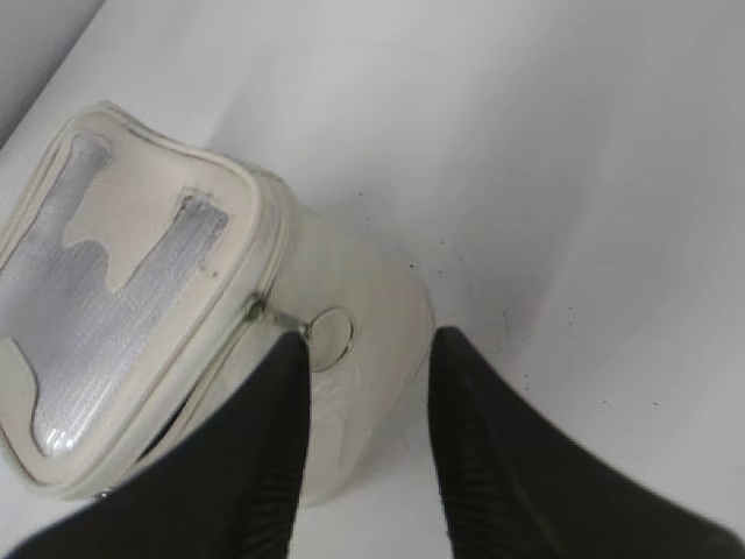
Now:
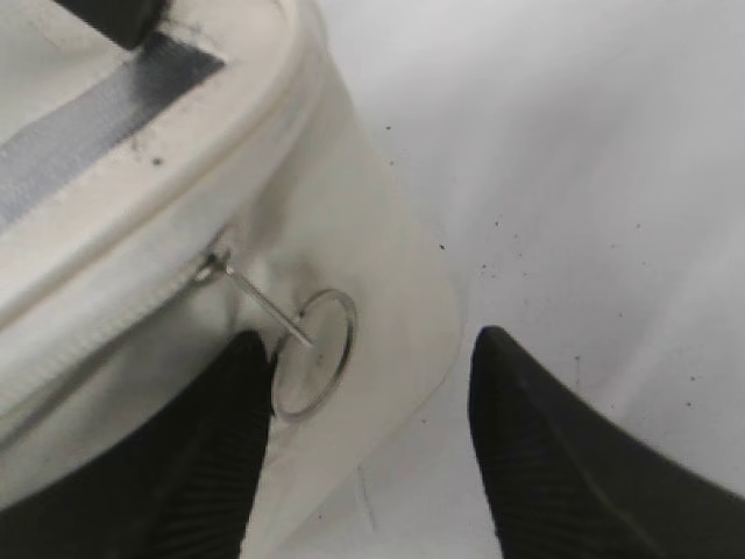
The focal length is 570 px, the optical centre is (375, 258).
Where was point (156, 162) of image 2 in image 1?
[213, 275]
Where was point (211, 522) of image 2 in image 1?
on the gripper
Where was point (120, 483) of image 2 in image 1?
on the gripper
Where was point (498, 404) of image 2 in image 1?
on the gripper
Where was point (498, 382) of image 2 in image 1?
on the gripper
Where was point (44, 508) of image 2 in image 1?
on the gripper
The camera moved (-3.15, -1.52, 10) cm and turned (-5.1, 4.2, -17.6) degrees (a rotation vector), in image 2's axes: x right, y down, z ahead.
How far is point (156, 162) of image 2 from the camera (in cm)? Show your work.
In image 1: (213, 275)
Lens distortion: small
With the camera's turn undone = (213, 275) rotated by (5.1, -4.2, 17.6) degrees = (177, 167)
Parallax in x = 177 - 156 = 21 px
Pixels from centre = 177 - 375 = -198 px
Depth = (focal length * move right - pixels from centre * move ahead) / parallax = (570 * (-3.15) - (-198) * 10) / 21 = (-1795.5 - (-1980)) / 21 = 184.5 / 21 = 8.8 cm
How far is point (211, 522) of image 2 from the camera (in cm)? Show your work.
In image 1: it moves with the camera, so can't triangulate
Depth by eye ~ 8.4 cm
